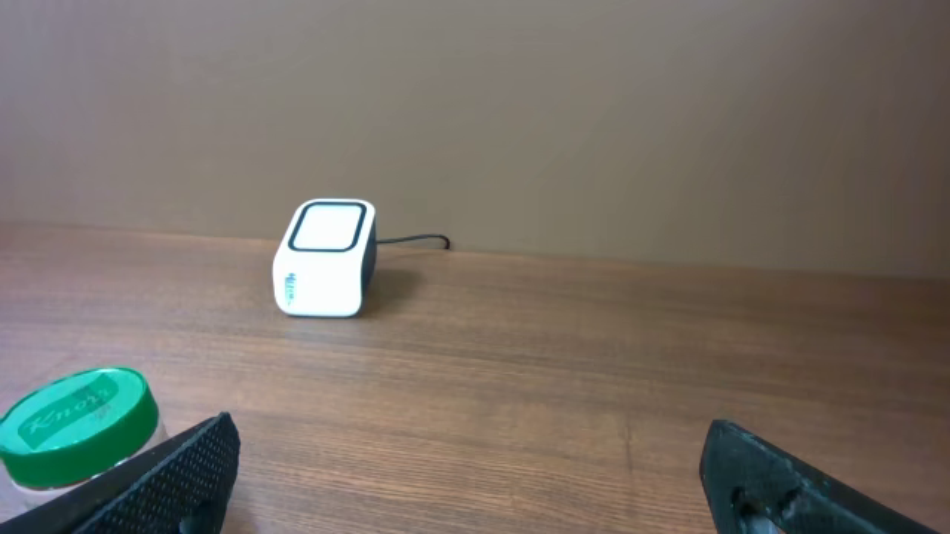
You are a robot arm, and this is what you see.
Quick one: fingertip distance to the green lid @ 83,422? Tell me briefly. Answer: approx 0.25 meters
To grab the white barcode scanner @ 324,260, do I steer left or right? Tell me briefly. Answer: Left!
